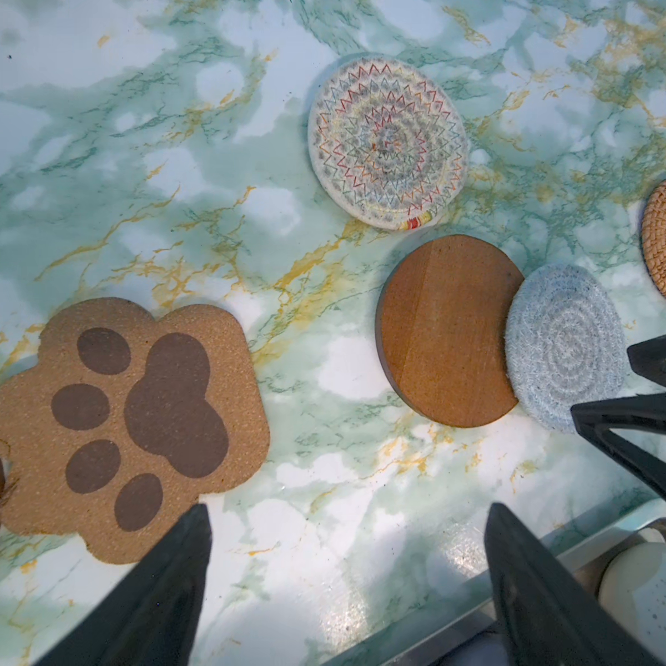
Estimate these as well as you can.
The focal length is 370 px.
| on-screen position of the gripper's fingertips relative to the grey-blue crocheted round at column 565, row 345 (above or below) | below |
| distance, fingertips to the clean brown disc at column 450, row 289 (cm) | 16.3 |
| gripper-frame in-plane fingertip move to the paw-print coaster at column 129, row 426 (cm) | left 10.5, then down 4.2 |
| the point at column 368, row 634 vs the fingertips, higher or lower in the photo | lower |
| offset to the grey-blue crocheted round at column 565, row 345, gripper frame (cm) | right 14.6, then down 3.9, then forward 14.5 |
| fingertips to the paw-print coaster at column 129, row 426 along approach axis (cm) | 7.9 |
